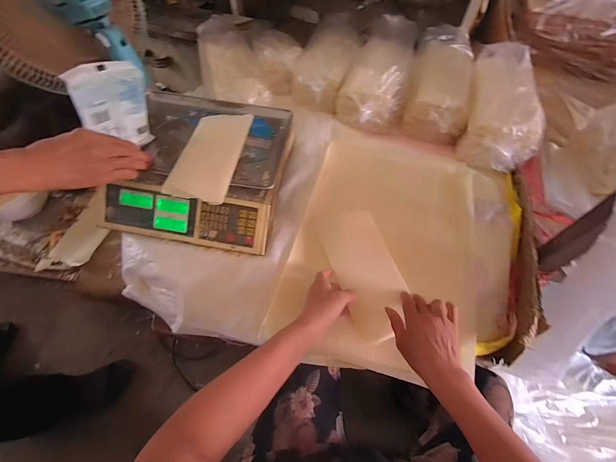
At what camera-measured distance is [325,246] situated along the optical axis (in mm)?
551

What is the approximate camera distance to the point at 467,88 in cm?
65.0

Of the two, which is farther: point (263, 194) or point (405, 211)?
point (405, 211)

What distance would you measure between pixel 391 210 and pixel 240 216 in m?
0.325

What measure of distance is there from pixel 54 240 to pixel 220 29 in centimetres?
67.0

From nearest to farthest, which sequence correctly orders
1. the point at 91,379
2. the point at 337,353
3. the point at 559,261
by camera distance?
1. the point at 337,353
2. the point at 559,261
3. the point at 91,379

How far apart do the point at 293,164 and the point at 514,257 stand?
0.487 metres

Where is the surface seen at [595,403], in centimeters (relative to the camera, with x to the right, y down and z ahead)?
(65.8, 39.6, 64.8)

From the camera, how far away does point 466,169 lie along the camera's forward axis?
645 mm

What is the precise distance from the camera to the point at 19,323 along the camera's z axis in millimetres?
954

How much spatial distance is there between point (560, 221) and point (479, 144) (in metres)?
0.225

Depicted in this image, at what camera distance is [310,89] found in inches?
28.32

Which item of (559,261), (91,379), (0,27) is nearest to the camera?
(559,261)

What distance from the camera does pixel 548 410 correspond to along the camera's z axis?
63.7 centimetres

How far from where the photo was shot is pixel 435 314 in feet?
1.376

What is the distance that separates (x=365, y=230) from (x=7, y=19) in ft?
2.864

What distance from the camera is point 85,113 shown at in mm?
434

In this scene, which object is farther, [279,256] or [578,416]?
[578,416]

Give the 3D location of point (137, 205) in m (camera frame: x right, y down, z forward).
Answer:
(-0.321, -0.048, 0.533)

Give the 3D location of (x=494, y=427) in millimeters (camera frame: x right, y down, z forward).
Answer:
(215, 227, 327)

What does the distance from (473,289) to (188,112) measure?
26.59 inches

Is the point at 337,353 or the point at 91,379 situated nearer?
the point at 337,353

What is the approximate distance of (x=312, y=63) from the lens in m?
0.695
